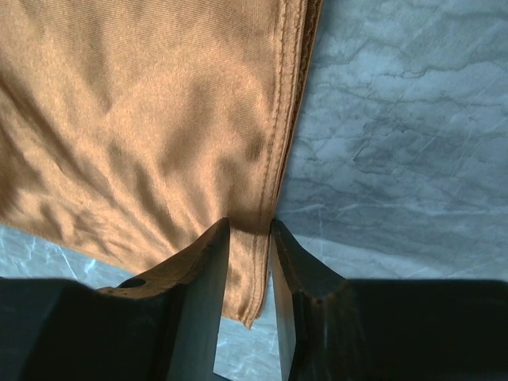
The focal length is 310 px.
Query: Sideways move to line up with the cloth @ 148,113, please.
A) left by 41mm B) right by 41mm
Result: A) left by 41mm
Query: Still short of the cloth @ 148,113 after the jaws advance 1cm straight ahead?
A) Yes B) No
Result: A) Yes
